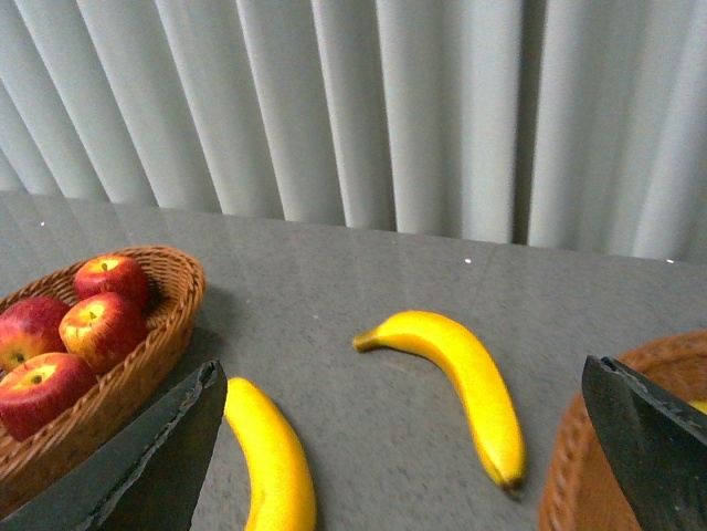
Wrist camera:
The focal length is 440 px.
How far does the apple at (50, 382) sit from the gripper fingertips? In mm, please. A rough figure will do. -> 349
Sideways and up-down adjustment to point the claw at the brown wicker basket at (33, 464)? In mm, please. A rough figure will do. Count right and up as positive. -> [-217, -182]
From this vantage point, how far off is the banana at (428, 334)? In mm, please. A rough figure will do. -> 380
